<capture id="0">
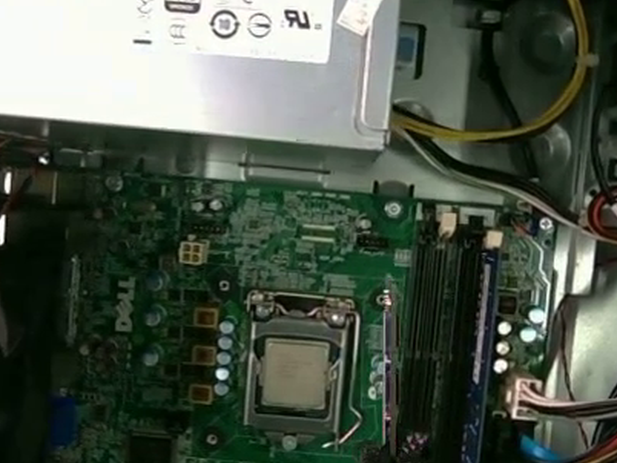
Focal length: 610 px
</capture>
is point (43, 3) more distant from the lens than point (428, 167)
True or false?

false

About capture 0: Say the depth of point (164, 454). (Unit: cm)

29.8 centimetres

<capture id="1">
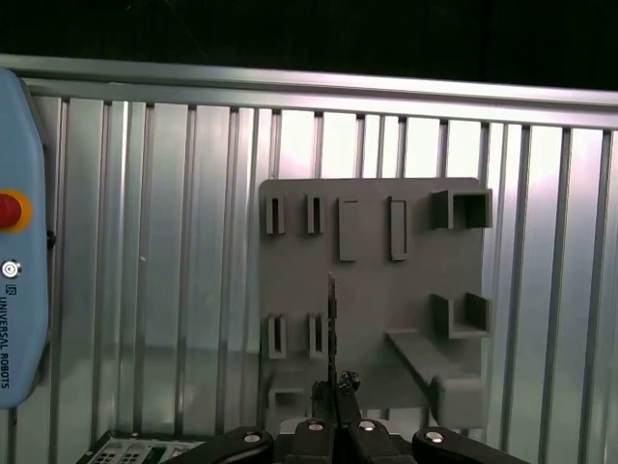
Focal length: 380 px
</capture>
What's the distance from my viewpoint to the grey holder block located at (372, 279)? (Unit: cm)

35.7 centimetres

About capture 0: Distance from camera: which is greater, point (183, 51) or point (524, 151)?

point (524, 151)

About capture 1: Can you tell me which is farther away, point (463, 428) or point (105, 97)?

point (105, 97)

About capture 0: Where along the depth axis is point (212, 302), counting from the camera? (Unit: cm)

29.4 centimetres

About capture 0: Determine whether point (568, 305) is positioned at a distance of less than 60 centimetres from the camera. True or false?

true

